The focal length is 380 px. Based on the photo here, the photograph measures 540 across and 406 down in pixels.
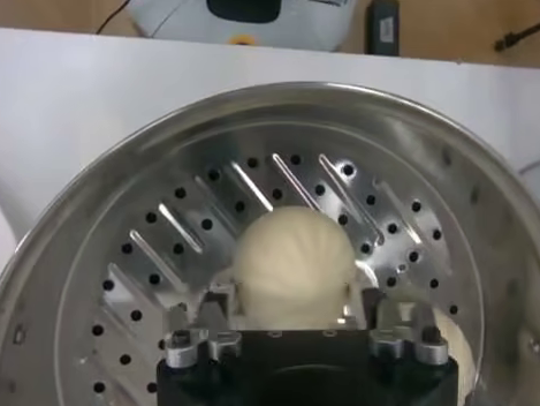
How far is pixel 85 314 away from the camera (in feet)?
0.752

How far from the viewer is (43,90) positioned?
1.182ft

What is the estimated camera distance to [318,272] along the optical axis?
230mm

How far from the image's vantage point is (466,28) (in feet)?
4.114

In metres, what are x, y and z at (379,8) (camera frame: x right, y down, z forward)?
(0.343, -0.607, 1.185)

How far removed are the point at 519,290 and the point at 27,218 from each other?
1.334 ft

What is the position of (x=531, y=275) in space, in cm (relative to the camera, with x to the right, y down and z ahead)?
(15.2, 4.2, 21.7)

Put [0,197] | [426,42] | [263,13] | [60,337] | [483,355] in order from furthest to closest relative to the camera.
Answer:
[426,42], [263,13], [0,197], [483,355], [60,337]

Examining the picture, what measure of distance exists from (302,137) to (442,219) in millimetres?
111

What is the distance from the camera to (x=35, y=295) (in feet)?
0.628

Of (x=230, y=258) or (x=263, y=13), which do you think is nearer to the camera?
(x=230, y=258)

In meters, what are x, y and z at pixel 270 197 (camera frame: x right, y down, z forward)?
(0.000, -0.003, 0.243)

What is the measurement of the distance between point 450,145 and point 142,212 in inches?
7.17

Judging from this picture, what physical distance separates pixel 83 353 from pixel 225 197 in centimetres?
12.6

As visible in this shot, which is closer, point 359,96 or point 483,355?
point 359,96

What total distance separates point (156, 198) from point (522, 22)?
60.46 inches

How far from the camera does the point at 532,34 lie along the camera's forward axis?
4.212ft

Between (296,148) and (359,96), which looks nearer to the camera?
(359,96)

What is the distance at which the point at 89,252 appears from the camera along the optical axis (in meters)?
0.225

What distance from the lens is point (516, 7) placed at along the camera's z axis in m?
1.280

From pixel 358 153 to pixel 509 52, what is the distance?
137.1 cm

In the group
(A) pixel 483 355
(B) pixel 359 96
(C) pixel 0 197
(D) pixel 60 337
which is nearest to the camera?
(B) pixel 359 96

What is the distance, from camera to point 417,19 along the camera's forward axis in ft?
4.023
